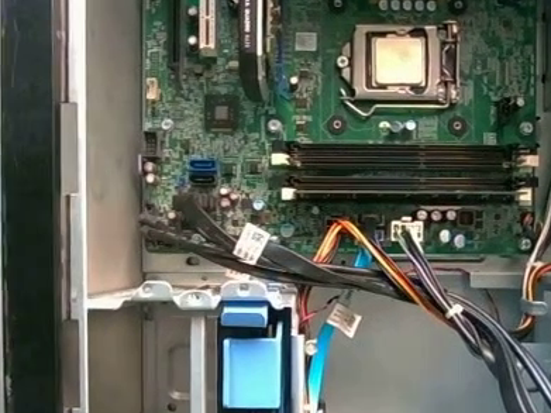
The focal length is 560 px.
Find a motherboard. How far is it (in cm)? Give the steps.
Pixel: (343, 74)
Edges: (145, 93), (534, 93)
Span in pixels = 534 - 145 = 389 px
Real span ≈ 24.0 cm
Depth = focal length × real span / span in pixels = 560 × 24.0 / 389 = 34.6 cm
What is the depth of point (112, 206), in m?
0.29
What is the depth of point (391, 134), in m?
0.34
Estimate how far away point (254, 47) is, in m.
0.27
